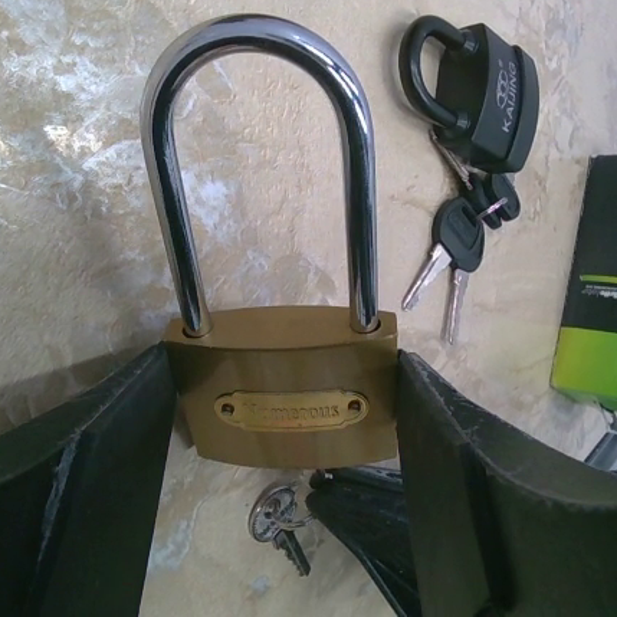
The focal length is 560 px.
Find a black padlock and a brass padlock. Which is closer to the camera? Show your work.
Black padlock: pixel (483, 107), depth ≈ 23.6 cm
Brass padlock: pixel (285, 386), depth ≈ 13.6 cm
Depths: 13.6 < 23.6
Closer to the camera: brass padlock
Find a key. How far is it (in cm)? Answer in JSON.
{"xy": [458, 232], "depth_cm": 26.1}
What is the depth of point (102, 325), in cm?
14.0
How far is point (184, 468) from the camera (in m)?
0.162
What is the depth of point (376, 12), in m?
0.214
